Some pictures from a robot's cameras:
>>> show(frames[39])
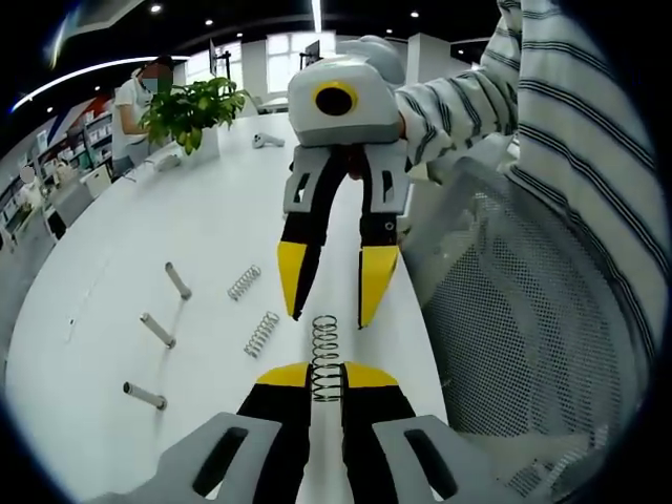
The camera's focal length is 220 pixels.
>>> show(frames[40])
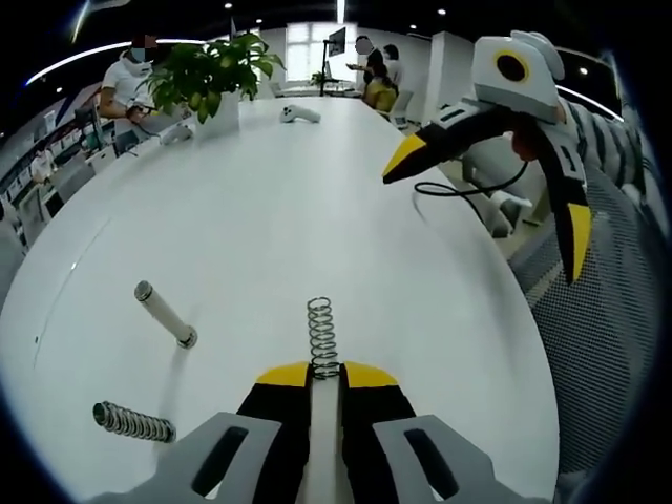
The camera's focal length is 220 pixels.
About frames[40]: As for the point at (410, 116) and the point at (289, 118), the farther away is the point at (410, 116).
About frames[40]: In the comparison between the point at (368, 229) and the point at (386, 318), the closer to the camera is the point at (386, 318).
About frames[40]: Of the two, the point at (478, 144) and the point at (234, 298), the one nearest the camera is the point at (234, 298).
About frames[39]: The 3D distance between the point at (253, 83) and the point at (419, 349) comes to 555.3 centimetres.
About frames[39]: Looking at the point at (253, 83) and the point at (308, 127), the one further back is the point at (253, 83).
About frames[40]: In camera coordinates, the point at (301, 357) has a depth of 12.6 centimetres.
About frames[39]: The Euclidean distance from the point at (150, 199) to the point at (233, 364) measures 59.2 centimetres.
